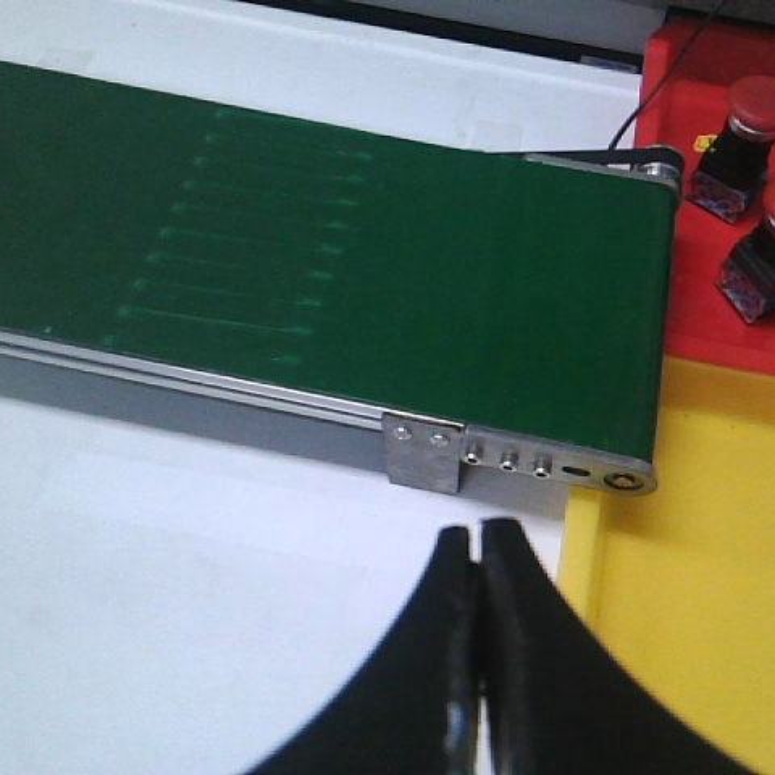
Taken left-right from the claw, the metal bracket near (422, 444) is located 2.6 centimeters to the left.
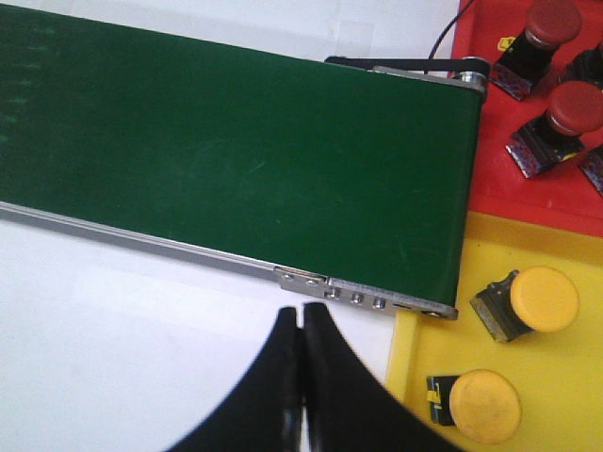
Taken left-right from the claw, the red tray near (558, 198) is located 19.6 centimeters to the right.
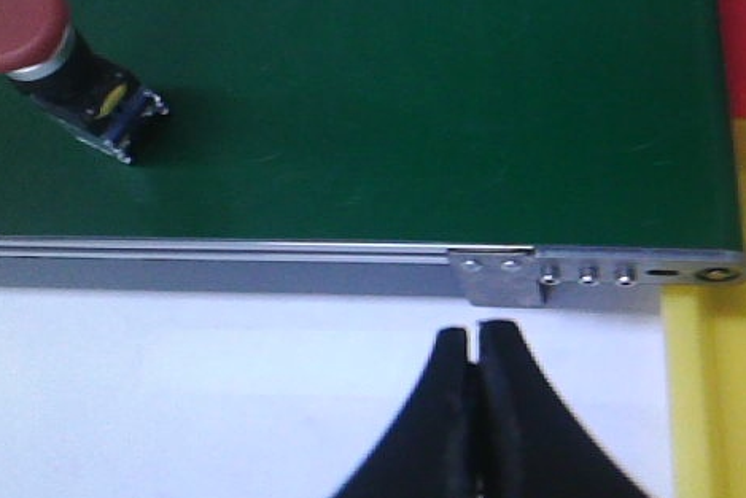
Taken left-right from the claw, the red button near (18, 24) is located 15.6 centimeters to the left.
